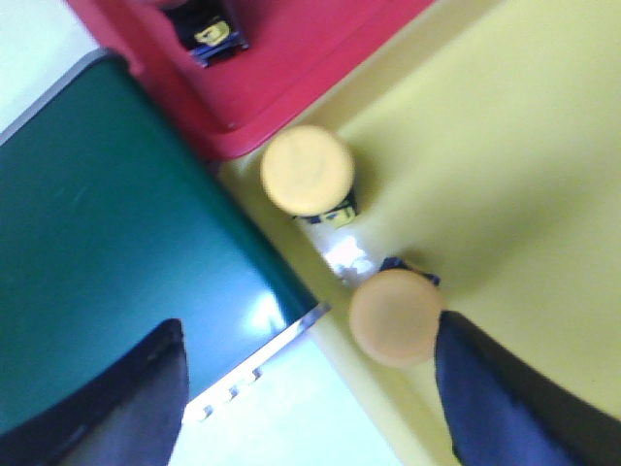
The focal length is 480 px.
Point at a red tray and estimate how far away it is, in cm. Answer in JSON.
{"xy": [227, 106], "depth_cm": 28.0}
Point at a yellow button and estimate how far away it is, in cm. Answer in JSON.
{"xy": [307, 165], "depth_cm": 19.4}
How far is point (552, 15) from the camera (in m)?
0.253
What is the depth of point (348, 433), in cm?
26.2
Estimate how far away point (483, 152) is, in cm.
25.6
